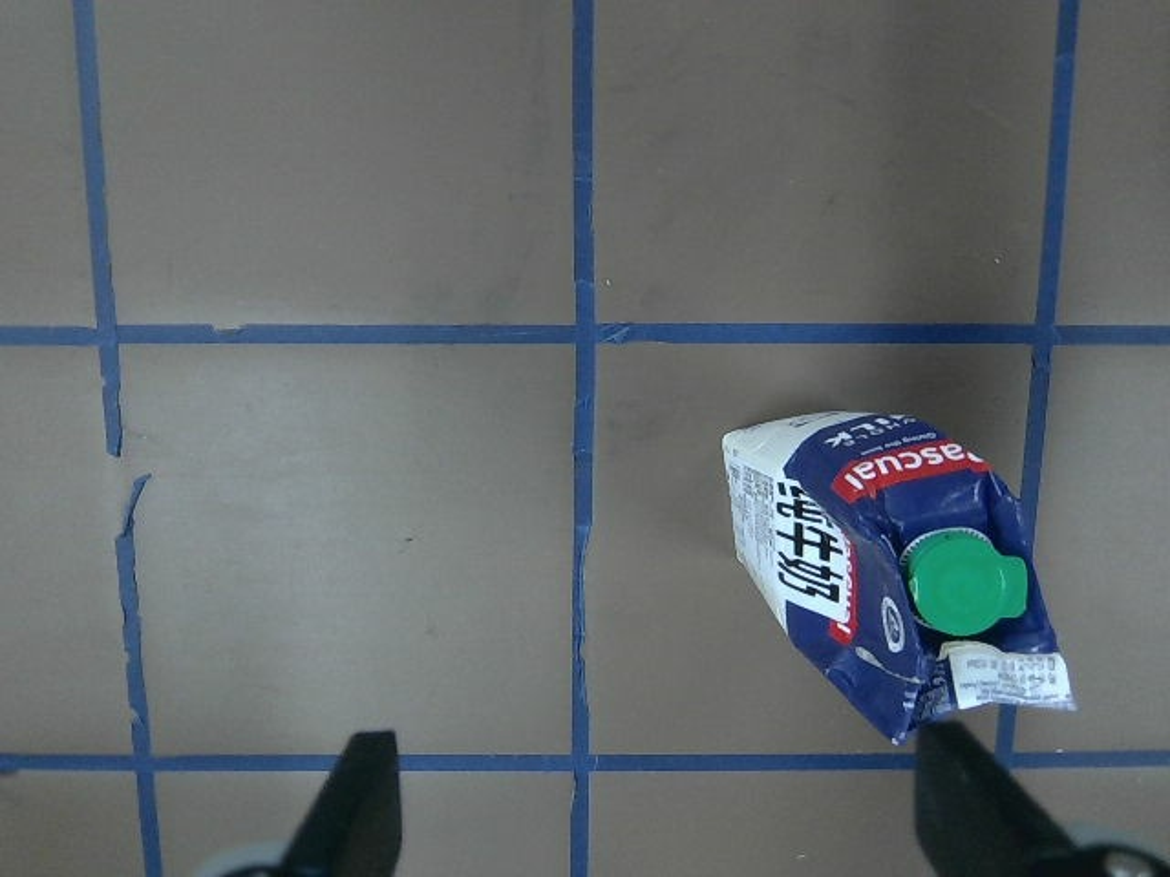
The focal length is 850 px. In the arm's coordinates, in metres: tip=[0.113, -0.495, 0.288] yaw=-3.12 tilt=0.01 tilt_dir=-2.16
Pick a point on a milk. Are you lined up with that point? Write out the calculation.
Milk: at (885, 565)
Going straight down, the gripper lands at: (608, 492)
Error right in the image ≈ 0.081 m
Error up in the image ≈ 0.005 m (measured parallel to the ground, though from here the point appears below the landing spot)
Image right, in the arm's axes = (cos(yaw), sin(yaw)) = (cos(-3.12), sin(-3.12)) = (-1.000, -0.022)
Image up, in the arm's axes = (-sin(yaw), cos(yaw)) = (0.022, -1.000)
Move = error right * image right + error up * image up = 0.081 * (-1.000, -0.022) + 0.005 * (0.022, -1.000) = (-0.081, -0.007) m
Target = tip + move = (0.113, -0.495) + (-0.081, -0.007) = (0.032, -0.502) m
Length of the move = sqrt((-0.081)^2 + (-0.007)^2) = 0.081 m
Lined up (within 0.02 m)? 0.081 >= 0.02, so no
